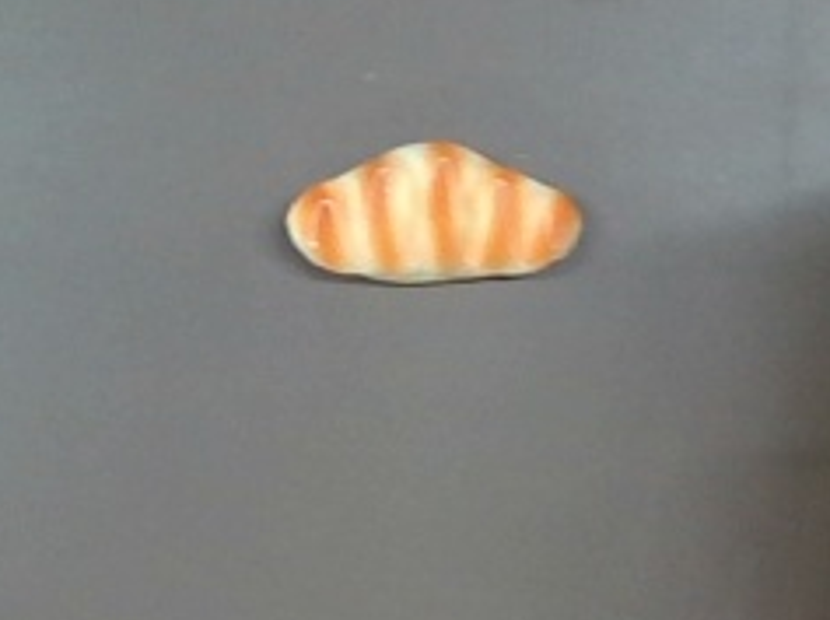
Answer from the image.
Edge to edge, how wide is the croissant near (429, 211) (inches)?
Roughly 2.4 inches
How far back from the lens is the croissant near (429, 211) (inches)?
Roughly 24.4 inches
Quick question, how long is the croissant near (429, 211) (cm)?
Roughly 13.5 centimetres
